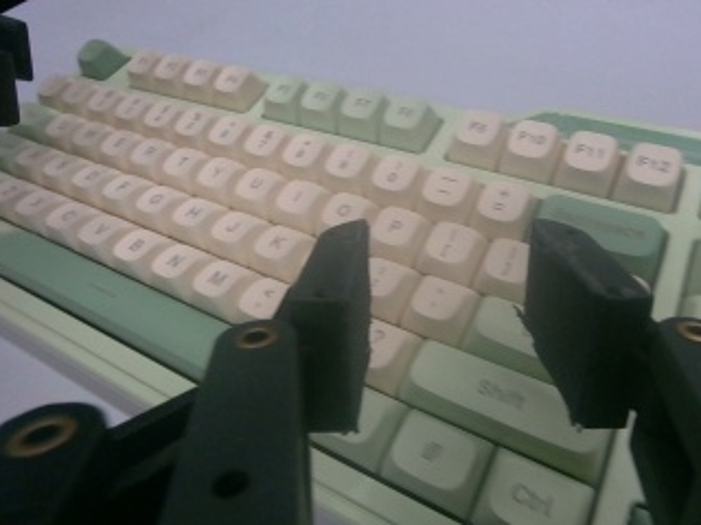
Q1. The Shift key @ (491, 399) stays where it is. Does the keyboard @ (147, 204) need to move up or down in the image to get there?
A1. down

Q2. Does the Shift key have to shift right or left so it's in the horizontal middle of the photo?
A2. left

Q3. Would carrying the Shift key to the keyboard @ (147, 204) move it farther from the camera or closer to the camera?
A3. farther

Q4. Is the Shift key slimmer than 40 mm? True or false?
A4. true

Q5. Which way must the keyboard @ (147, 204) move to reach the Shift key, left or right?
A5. right

